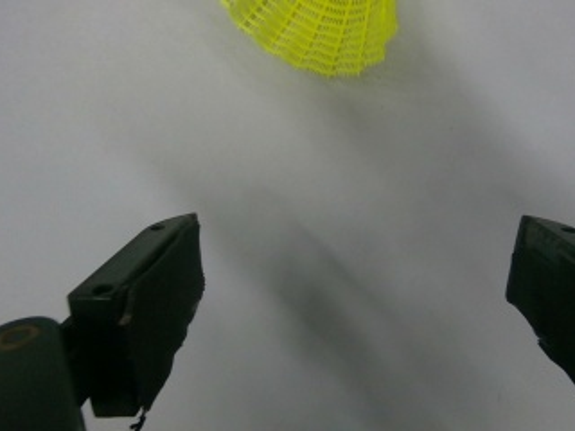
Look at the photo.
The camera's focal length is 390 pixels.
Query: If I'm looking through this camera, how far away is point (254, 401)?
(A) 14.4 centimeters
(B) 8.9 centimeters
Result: (A) 14.4 centimeters
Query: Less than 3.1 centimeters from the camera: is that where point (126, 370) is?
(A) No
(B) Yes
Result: (A) No
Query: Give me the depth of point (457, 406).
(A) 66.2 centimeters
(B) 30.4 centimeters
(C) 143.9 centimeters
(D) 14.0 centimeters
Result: (D) 14.0 centimeters
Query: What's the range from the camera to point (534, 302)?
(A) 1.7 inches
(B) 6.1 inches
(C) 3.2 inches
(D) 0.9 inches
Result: (C) 3.2 inches
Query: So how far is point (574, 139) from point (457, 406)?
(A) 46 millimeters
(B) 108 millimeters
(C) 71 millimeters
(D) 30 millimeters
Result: (B) 108 millimeters
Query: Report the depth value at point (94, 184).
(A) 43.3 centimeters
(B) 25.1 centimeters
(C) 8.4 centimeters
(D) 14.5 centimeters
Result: (D) 14.5 centimeters
